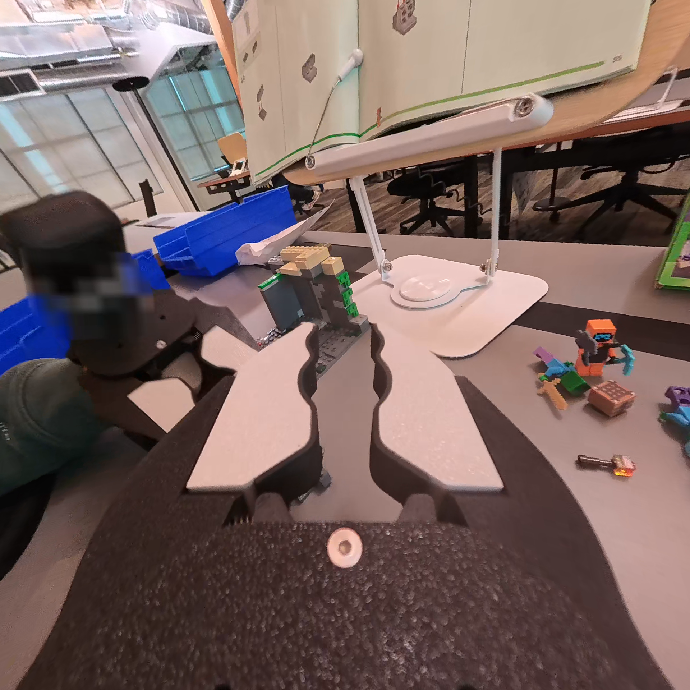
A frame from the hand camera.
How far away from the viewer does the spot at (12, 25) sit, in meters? roughly 3.356 m
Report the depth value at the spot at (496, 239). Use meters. roughly 0.308 m
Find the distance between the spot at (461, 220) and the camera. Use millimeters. roughly 2491 mm
